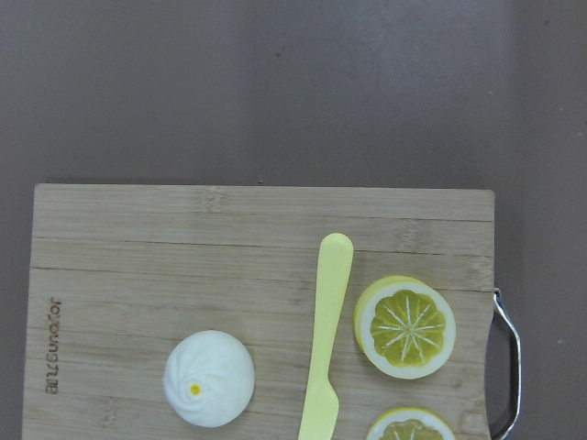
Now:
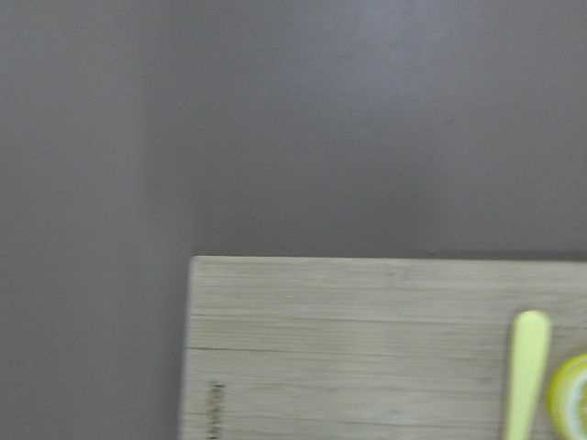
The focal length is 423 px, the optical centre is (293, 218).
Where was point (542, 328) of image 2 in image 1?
[345, 251]
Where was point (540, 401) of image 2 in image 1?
[345, 322]
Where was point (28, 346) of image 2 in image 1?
out of view
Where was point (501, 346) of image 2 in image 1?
[311, 269]
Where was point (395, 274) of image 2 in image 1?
[215, 199]
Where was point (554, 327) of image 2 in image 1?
[362, 251]
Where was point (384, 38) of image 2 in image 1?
out of view
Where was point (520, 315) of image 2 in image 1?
[325, 238]
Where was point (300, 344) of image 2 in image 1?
[128, 265]
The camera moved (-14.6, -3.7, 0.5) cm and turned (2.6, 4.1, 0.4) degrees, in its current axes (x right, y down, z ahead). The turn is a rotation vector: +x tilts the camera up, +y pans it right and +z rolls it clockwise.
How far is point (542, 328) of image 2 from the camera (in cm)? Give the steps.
Same point in image 1: (345, 251)
Lens distortion: small
Without the rotation = (345, 251) rotated by (-2.6, -4.1, -0.4) degrees = (315, 270)
Shift in x = 315 - 542 = -227 px
Pixels from centre = 315 - 293 = 22 px
Depth = (focal length × move right - pixels from centre × move ahead) / shift = (423 × (-14.6) - 22 × 0.5) / (-227) = (-6175.8 - 11) / (-227) = -6186.8 / (-227) = 27.3 cm
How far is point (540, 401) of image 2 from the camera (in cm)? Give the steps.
Same point in image 1: (345, 322)
Lens distortion: small
Without the rotation = (345, 322) rotated by (-2.6, -4.1, -0.4) degrees = (316, 342)
Shift in x = 316 - 540 = -224 px
Pixels from centre = 316 - 293 = 23 px
Depth = (focal length × move right - pixels from centre × move ahead) / shift = (423 × (-14.6) - 23 × 0.5) / (-224) = (-6175.8 - 11.5) / (-224) = -6187.3 / (-224) = 27.6 cm
